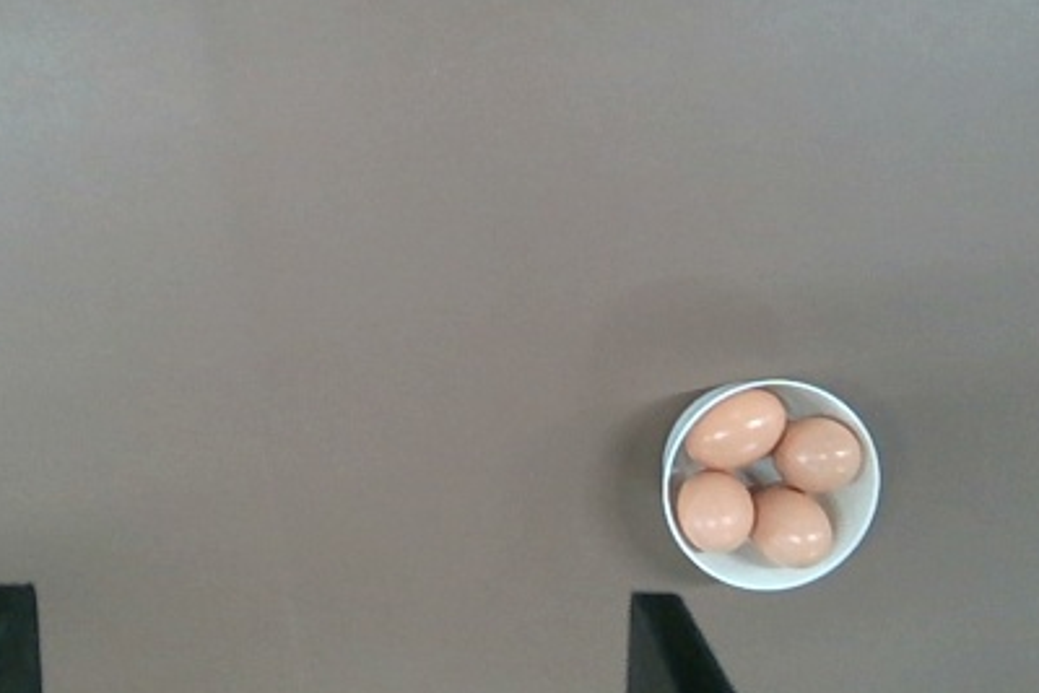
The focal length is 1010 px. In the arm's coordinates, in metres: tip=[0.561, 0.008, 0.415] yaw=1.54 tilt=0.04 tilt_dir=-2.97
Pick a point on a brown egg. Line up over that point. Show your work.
Brown egg: at (741, 426)
Going straight down, the gripper lands at: (390, 297)
Error right in the image ≈ 0.189 m
Error up in the image ≈ -0.068 m
Image right, in the arm's axes = (cos(yaw), sin(yaw)) = (cos(1.54), sin(1.54)) = (0.031, 1.000)
Image up, in the arm's axes = (-sin(yaw), cos(yaw)) = (-1.000, 0.031)
Move = error right · image right + error up · image up = 0.189 · (0.031, 1.000) + (-0.068) · (-1.000, 0.031) = (0.074, 0.187) m
New position = tip + move = (0.561, 0.008) + (0.074, 0.187) = (0.635, 0.195) m
Length of the move = √(0.074² + 0.187²) = 0.201 m
Lined up already (within 0.02 m)? 0.201 ≥ 0.02, so no
